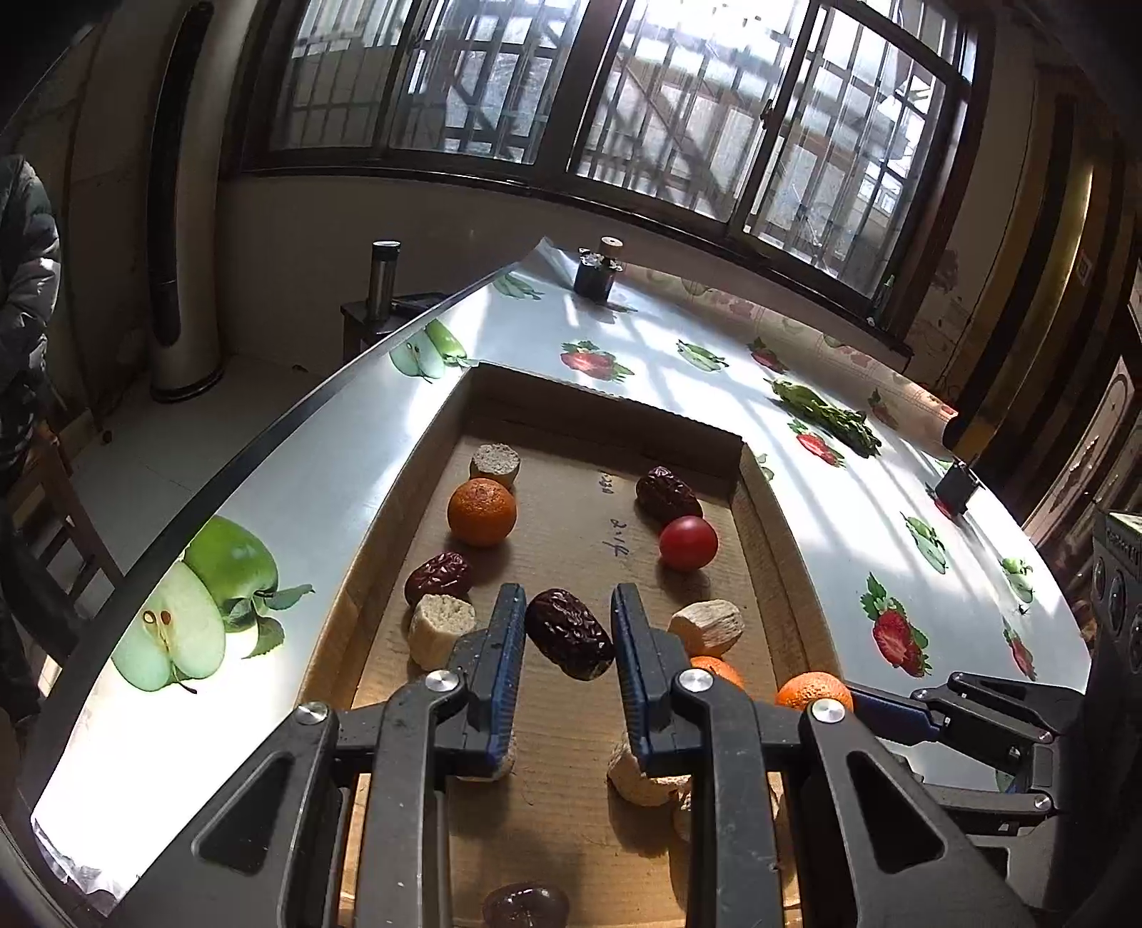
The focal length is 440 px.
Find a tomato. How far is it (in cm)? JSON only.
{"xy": [687, 542], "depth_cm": 22.0}
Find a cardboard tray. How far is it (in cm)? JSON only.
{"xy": [553, 819], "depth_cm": 12.1}
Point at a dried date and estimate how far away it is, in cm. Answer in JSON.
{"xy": [569, 636], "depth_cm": 10.7}
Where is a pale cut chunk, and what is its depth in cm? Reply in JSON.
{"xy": [442, 619], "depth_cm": 15.0}
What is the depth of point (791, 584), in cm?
21.4
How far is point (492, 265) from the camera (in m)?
1.24
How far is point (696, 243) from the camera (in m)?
1.12
